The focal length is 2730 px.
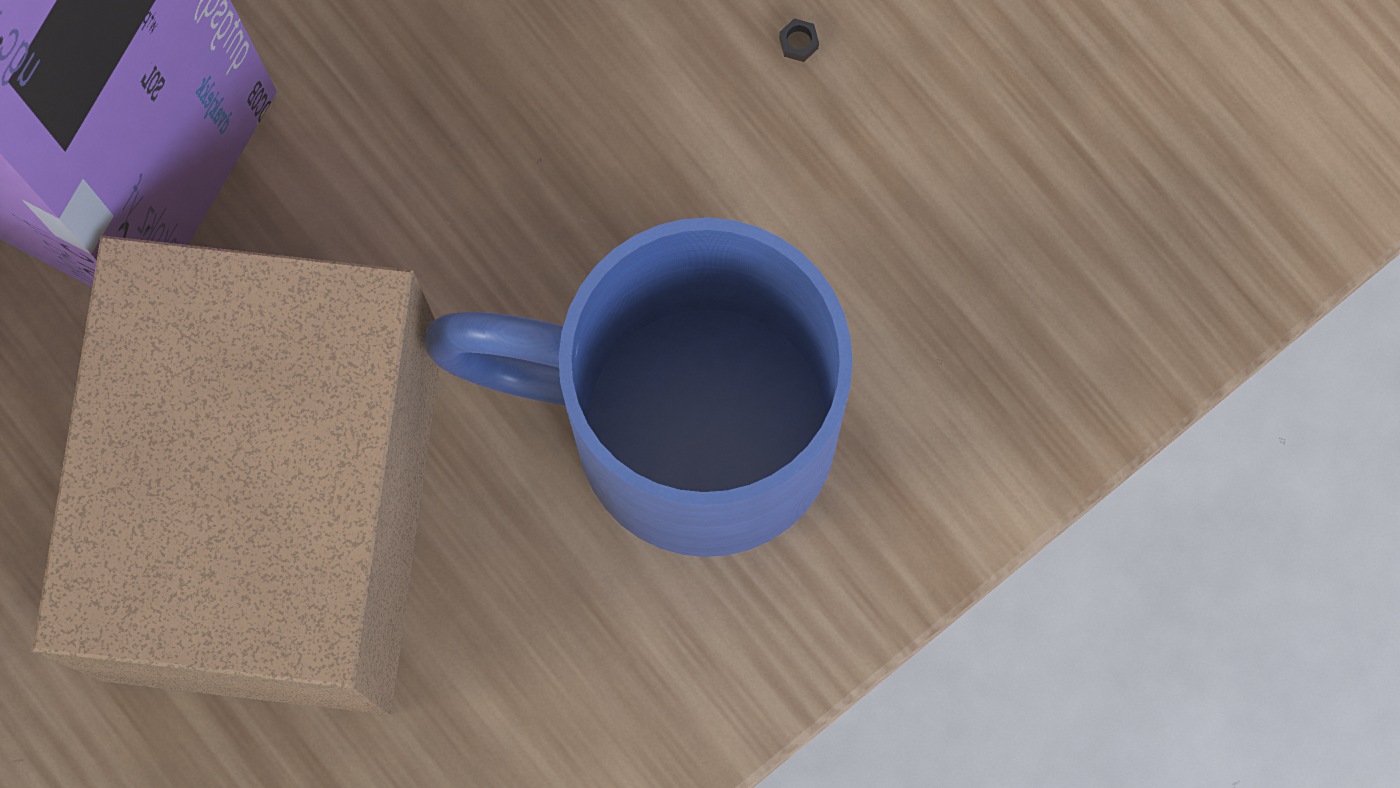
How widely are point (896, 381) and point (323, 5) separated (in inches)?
7.34

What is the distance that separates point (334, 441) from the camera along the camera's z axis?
642 millimetres

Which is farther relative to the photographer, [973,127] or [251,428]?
[973,127]

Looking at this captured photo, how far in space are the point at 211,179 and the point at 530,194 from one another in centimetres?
8.4

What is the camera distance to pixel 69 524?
2.095 ft

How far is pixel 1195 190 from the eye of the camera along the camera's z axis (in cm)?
73.1

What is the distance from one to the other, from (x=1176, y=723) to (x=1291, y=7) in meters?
0.696

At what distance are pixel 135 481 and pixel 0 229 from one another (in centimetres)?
10.4

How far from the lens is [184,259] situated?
651 millimetres

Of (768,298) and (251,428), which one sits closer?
(251,428)

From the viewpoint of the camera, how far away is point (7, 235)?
2.336 ft

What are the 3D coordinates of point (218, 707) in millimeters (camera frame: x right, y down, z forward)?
(-124, 81, 705)

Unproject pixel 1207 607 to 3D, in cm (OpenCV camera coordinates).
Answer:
(25.8, 10.9, 138.8)

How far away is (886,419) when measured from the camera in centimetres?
71.9

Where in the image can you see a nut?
[800,27]

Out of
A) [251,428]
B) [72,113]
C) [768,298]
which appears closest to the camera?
[72,113]

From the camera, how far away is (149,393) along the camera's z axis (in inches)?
25.38

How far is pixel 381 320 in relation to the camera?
0.648m
